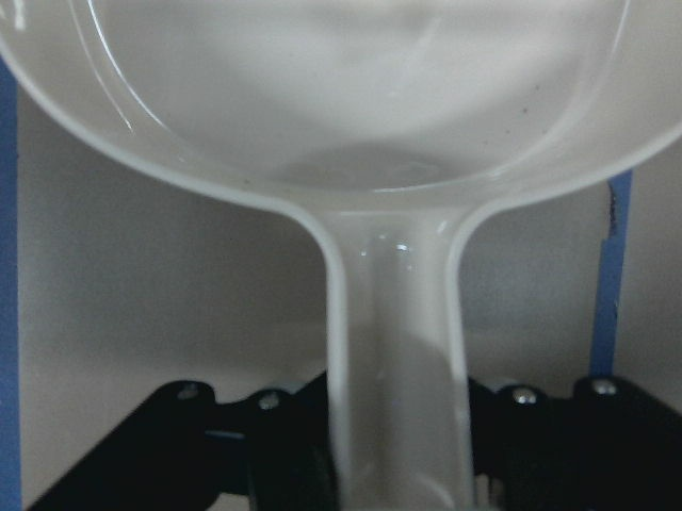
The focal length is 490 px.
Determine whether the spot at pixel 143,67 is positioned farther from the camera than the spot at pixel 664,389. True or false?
false
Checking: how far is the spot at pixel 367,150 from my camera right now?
about 7.3 in
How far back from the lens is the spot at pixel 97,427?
about 7.5 in
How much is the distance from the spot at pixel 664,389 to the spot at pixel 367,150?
about 6.2 in
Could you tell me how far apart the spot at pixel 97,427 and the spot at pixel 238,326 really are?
about 2.6 in
